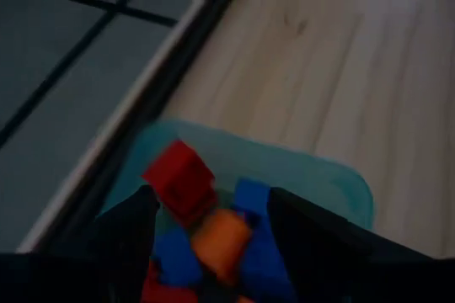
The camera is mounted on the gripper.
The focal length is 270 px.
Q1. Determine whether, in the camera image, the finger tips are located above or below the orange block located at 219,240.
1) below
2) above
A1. 2) above

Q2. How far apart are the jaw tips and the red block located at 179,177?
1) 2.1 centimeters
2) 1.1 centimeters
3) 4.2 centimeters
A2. 3) 4.2 centimeters

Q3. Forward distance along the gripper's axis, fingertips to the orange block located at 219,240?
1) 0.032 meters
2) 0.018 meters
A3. 1) 0.032 meters

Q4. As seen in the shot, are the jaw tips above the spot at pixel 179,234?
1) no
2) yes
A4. 2) yes

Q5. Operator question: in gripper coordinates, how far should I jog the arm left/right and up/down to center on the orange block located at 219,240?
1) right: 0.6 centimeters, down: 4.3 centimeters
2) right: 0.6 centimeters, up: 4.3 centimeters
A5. 1) right: 0.6 centimeters, down: 4.3 centimeters

